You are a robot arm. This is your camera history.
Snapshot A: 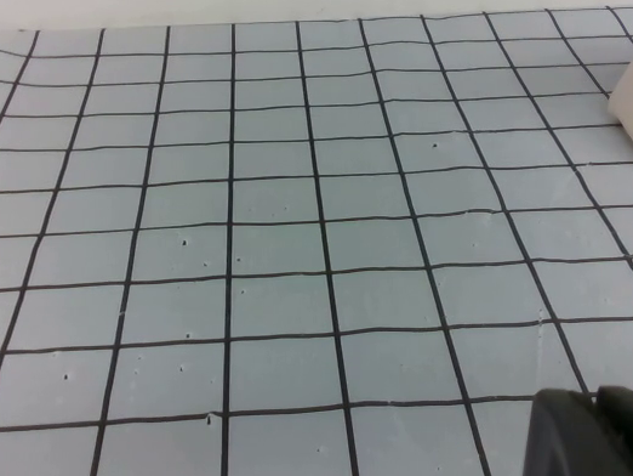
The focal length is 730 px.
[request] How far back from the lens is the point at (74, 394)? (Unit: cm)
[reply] 31.2 centimetres
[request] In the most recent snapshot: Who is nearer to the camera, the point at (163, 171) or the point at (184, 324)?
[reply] The point at (184, 324)
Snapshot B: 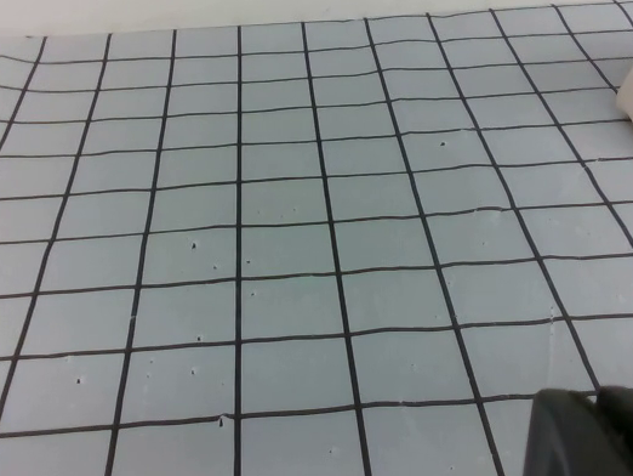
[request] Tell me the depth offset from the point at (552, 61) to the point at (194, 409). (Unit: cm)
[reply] -22.5 centimetres
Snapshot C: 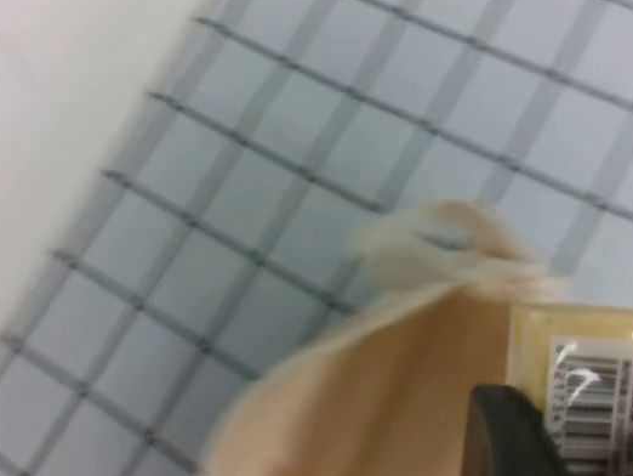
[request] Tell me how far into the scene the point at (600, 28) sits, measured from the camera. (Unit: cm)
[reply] 39.0 centimetres
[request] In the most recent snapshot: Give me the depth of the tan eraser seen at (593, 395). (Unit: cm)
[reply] 10.8 centimetres
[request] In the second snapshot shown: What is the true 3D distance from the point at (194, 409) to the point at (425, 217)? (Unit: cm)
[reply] 16.9 centimetres
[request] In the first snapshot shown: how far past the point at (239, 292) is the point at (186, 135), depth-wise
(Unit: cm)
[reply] 10.9 centimetres
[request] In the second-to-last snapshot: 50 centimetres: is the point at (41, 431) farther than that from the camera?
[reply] No
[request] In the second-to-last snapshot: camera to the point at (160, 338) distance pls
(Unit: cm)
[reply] 33.9 centimetres
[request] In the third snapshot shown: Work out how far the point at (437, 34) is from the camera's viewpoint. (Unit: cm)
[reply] 41.0 centimetres
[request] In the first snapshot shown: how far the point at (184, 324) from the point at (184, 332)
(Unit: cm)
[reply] 0.5 centimetres
